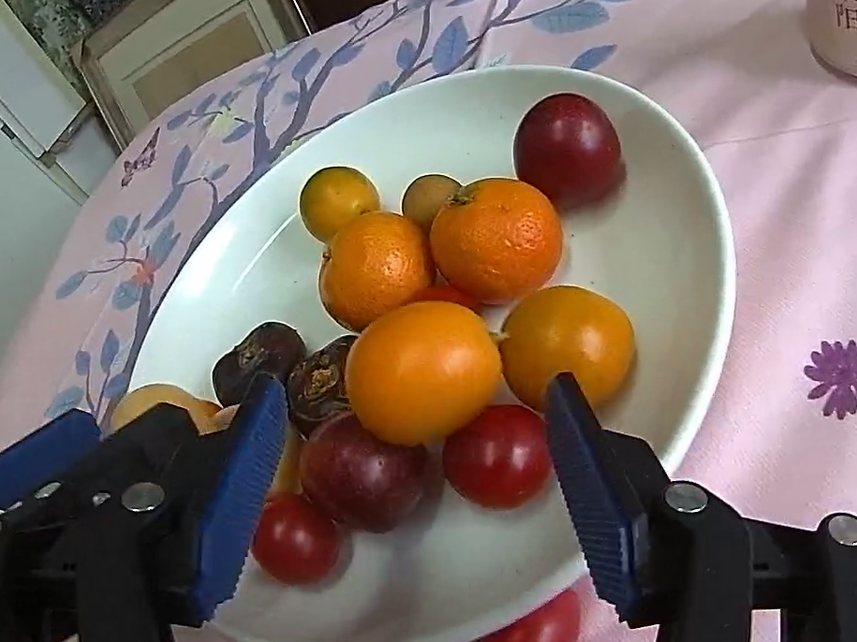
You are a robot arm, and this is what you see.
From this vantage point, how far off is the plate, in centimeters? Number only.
14.5
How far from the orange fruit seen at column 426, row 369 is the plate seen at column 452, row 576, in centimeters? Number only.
6.3
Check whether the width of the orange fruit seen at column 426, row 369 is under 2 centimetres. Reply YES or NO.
NO
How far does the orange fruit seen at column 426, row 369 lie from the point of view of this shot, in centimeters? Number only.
14.6
